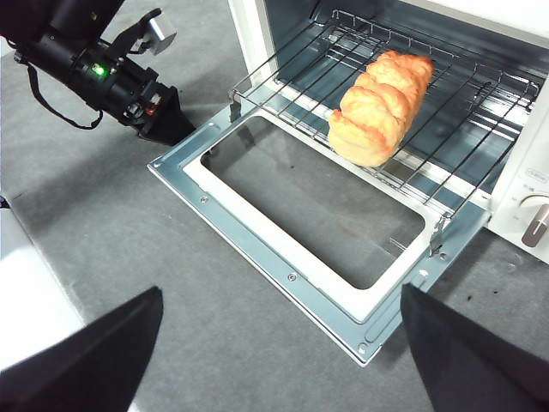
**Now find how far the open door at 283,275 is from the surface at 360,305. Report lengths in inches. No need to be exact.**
approx. 3 in

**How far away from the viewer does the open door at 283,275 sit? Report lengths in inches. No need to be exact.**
approx. 13 in

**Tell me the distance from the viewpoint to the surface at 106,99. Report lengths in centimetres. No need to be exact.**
approx. 39 cm

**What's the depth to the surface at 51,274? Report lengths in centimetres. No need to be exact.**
approx. 41 cm

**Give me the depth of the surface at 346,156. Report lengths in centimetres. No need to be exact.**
approx. 31 cm

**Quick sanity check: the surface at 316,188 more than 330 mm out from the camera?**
yes

